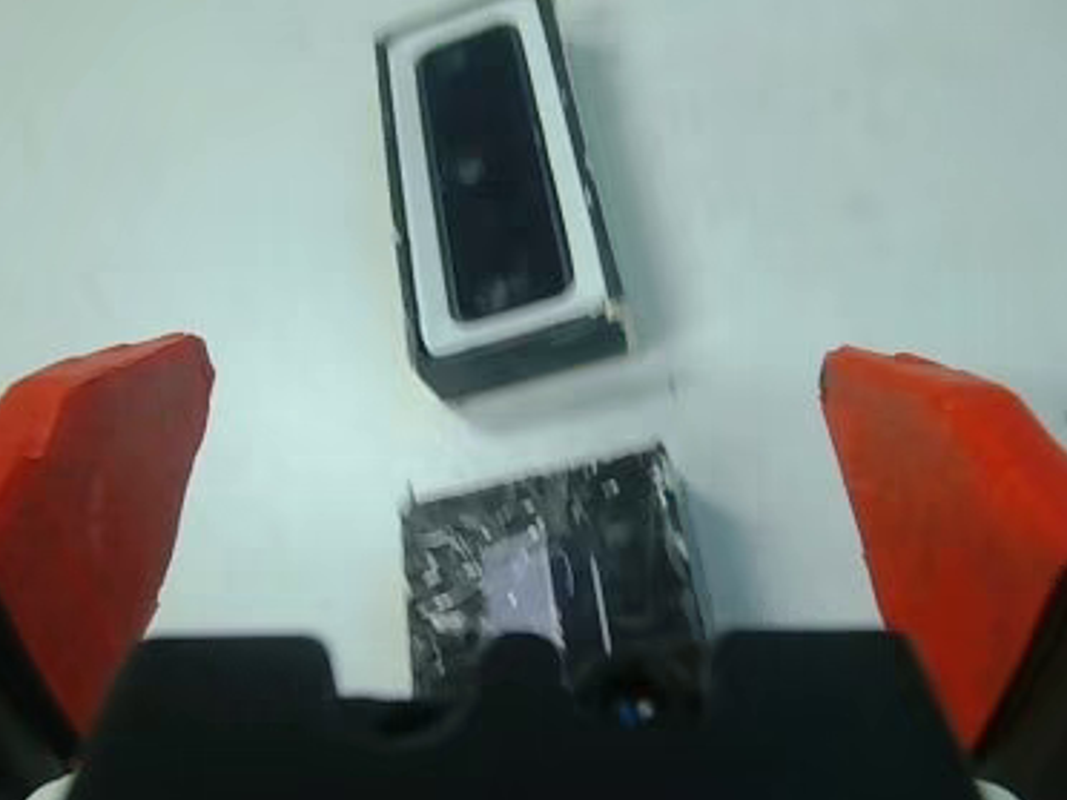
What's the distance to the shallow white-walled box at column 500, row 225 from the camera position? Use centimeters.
21.4 centimeters
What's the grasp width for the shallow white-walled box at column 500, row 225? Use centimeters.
5.1 centimeters
